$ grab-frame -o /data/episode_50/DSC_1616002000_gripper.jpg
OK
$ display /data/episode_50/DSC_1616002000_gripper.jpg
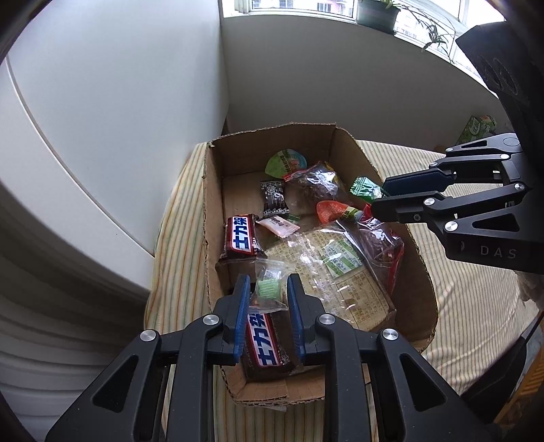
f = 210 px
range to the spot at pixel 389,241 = 15.5 cm.
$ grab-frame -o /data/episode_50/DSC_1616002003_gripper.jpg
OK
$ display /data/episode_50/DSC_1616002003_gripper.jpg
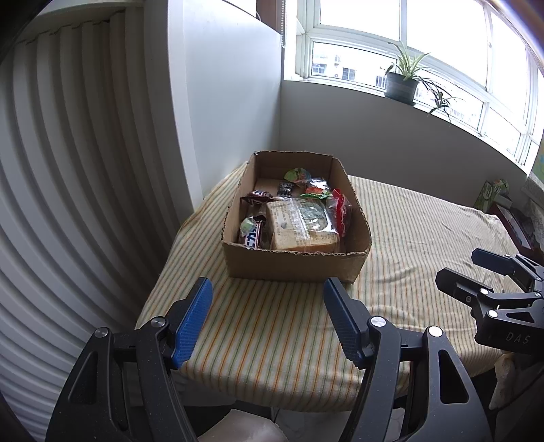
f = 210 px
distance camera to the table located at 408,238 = 30.4 cm.
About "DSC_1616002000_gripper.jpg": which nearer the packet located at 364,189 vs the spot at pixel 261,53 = The packet located at 364,189.
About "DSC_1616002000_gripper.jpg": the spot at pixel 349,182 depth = 23.4 cm.
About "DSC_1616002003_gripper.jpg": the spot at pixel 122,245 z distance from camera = 31.6 cm.
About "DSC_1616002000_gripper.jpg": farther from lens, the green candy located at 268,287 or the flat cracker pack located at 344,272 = The flat cracker pack.
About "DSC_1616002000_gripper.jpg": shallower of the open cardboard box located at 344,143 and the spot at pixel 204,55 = The open cardboard box located at 344,143.
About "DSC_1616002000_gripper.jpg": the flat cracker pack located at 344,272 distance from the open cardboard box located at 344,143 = 15.6 cm.
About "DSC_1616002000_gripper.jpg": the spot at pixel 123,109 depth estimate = 13.1 cm.
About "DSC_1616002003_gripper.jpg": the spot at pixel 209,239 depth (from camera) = 29.3 cm.
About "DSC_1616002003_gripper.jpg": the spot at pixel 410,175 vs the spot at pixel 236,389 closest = The spot at pixel 236,389.
